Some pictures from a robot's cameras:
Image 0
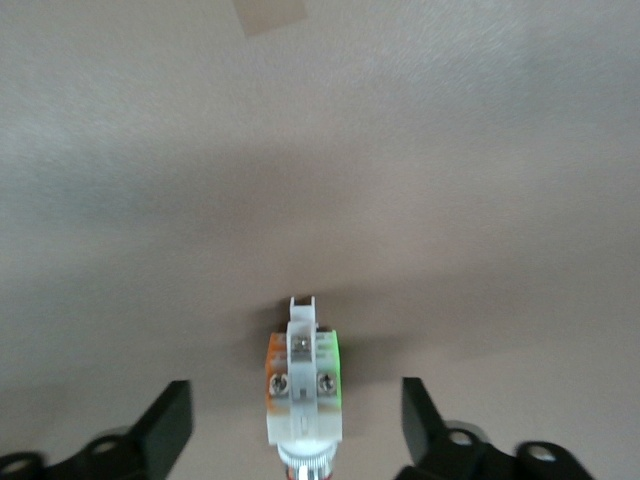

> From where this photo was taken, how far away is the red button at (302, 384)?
Maybe 0.149 metres.
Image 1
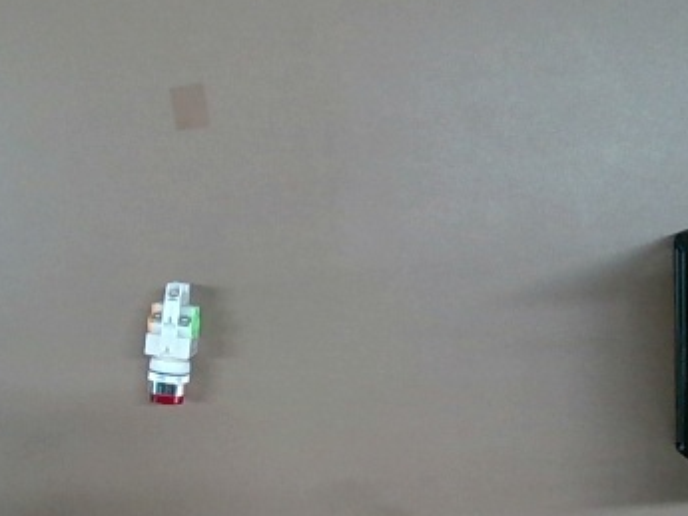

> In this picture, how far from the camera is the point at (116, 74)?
0.539 metres.
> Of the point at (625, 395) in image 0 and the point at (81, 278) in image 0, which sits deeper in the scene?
The point at (625, 395) in image 0 is deeper.
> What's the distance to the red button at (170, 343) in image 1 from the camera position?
I'd say 0.506 metres.
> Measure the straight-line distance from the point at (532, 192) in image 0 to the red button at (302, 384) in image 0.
approx 0.123 metres
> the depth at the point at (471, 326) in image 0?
That's 0.181 metres.
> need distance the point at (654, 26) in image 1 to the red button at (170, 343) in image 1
It comes to 0.388 metres.
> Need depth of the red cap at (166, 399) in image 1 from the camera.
Depth: 0.513 metres.
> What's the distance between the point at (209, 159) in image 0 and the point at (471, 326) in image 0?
Best guess: 0.138 metres.
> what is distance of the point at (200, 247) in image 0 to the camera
0.165 metres or so.
